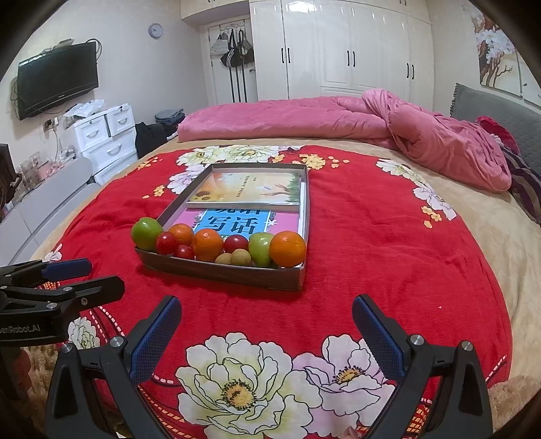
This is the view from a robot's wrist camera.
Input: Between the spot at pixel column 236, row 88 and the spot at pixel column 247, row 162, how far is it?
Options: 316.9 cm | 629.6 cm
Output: 316.9 cm
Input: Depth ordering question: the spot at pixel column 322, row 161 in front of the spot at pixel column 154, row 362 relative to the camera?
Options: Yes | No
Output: No
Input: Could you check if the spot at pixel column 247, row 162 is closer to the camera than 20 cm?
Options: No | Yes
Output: No
